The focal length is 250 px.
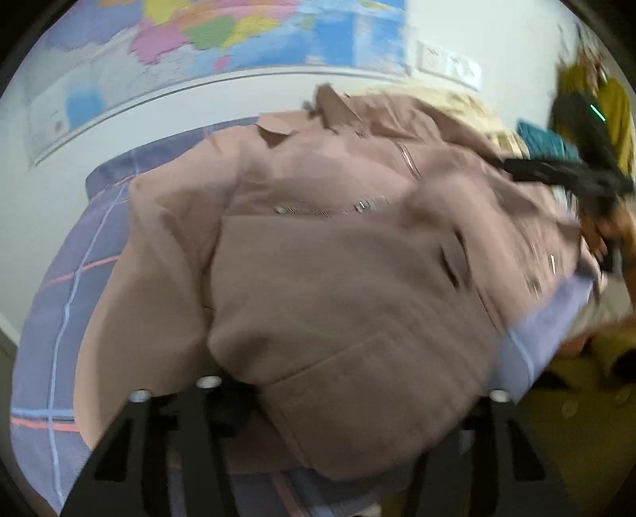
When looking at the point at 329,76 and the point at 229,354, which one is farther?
the point at 329,76

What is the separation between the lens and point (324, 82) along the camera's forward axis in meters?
0.367

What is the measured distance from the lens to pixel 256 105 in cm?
36.5

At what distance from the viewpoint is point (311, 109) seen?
40.1 centimetres

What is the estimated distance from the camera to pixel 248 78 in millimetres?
323

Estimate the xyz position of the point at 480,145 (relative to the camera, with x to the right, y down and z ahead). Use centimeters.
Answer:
(27.4, -21.7, 31.0)

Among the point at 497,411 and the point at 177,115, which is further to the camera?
the point at 177,115

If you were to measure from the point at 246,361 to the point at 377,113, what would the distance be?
433mm

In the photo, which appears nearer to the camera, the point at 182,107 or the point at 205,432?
the point at 205,432

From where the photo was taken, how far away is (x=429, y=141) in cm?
33.5

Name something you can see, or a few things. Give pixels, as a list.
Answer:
- map (238,31)
- dusty-pink zip jacket (338,278)
- purple plaid sheet (71,278)

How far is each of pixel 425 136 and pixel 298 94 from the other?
243 mm

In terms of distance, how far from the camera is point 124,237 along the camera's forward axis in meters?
0.209

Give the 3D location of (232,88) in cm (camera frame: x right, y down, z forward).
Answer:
(-15.1, -32.7, 32.7)

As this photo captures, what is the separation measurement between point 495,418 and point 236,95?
502 millimetres

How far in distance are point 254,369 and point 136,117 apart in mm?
482

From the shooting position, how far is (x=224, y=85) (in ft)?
1.041

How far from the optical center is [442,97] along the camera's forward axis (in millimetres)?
387
